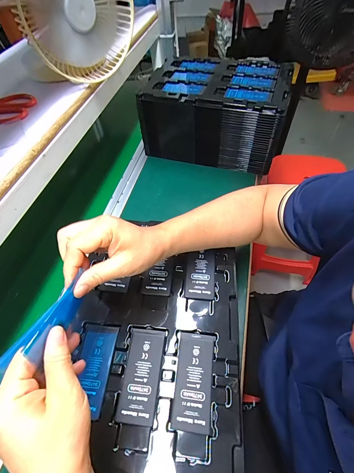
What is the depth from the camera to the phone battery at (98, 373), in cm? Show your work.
Edges: (112, 327), (92, 420)
Physical span parallel to the image plane ≈ 11.6 cm
Apparent span = √((112 - 92)² + (420 - 327)²) = 95 px
Focal length ≈ 250 px
Distance from the camera = focal length × physical span / apparent span = 250 × 11.6 / 95 = 30.5 cm
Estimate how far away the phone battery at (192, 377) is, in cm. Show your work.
Edges: (200, 334), (189, 432)
Physical span parallel to the image plane ≈ 11.7 cm
Apparent span = √((200 - 189)² + (432 - 334)²) = 99 px
Distance from the camera = focal length × physical span / apparent span = 250 × 11.7 / 99 = 29.5 cm
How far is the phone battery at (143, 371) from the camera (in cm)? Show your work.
Edges: (149, 329), (132, 425)
Physical span parallel to the image plane ≈ 11.7 cm
Apparent span = √((149 - 132)² + (425 - 329)²) = 97 px
Distance from the camera = focal length × physical span / apparent span = 250 × 11.7 / 97 = 30.2 cm
